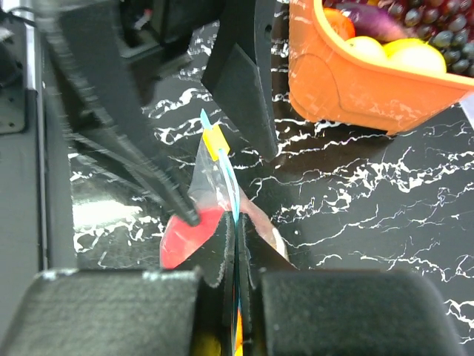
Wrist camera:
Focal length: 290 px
Prompt: How much further along its pointing direction must the tool tip go to reach the level of the yellow fruit at x=424, y=57?
Response: 27.4 centimetres more.

Prompt: Could you work out how far sideways the hand must move to line up with the yellow fruit at x=424, y=57?
Response: Roughly 23.8 centimetres right.

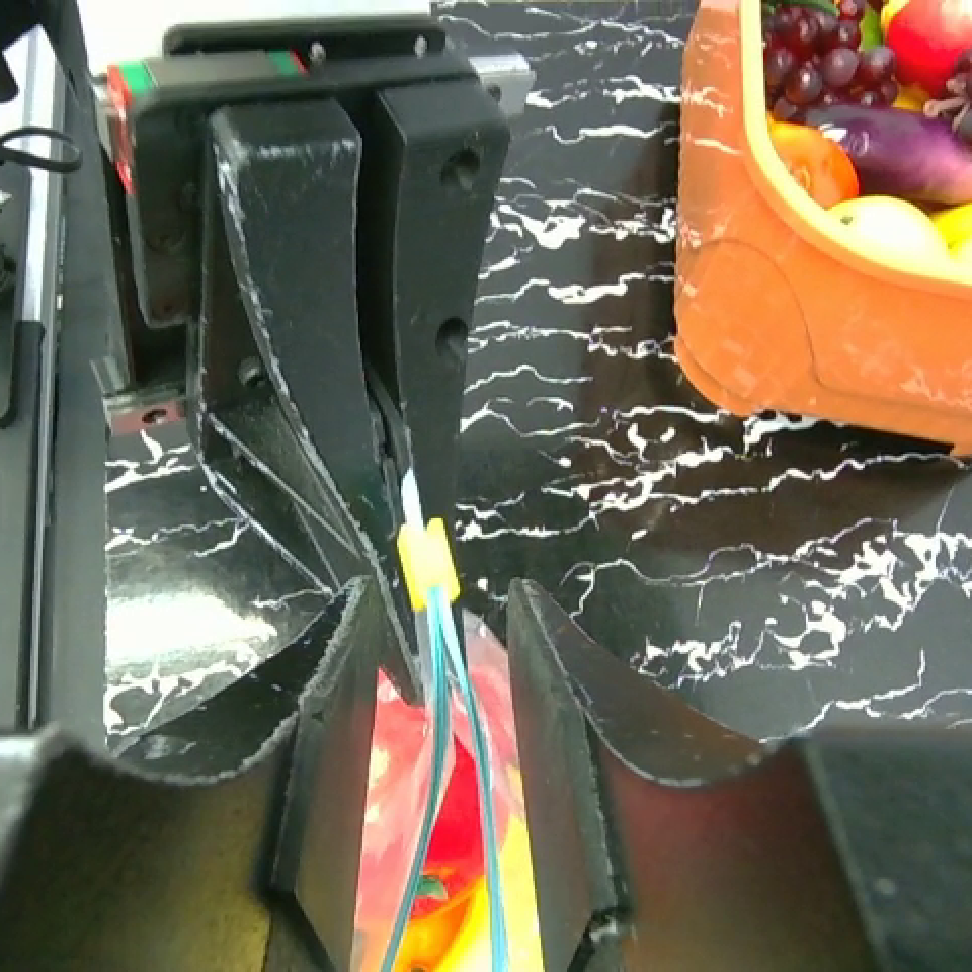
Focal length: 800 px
Prompt: How much further along its pointing direction must the tool tip go to reach the level of the yellow fruit at x=962, y=221?
Response: 29.6 centimetres more.

Prompt: Could you work out how far sideways the hand must move to line up with the yellow fruit at x=962, y=221?
Response: Roughly 27.4 centimetres right.

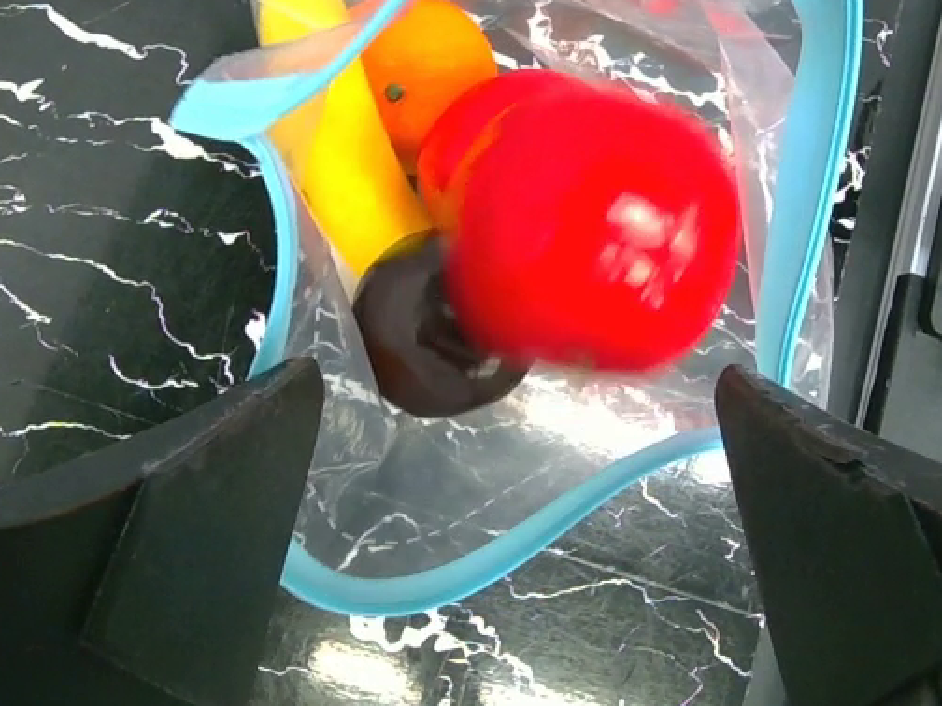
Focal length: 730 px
Prompt: How much further along its pointing direction must the tool tip go to reach the level of the orange fruit at x=432, y=53?
Response: 17.4 centimetres more.

Prompt: Could you work out how far sideways the hand must move to line up with the red fruit at x=597, y=240?
Response: Roughly 1.8 centimetres right.

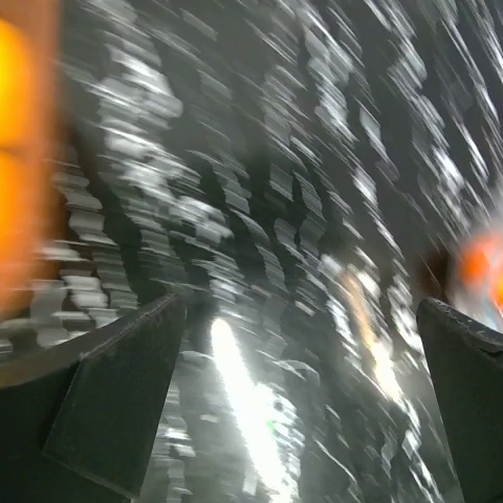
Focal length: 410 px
Prompt: How much further along its pointing direction must the tool tip go to reach the level of the orange fruit at x=1, y=79?
Response: 14.9 centimetres more.

Prompt: Could you work out how far sideways the hand must move to line up with the orange fruit at x=1, y=79?
Response: Roughly 17.8 centimetres left.

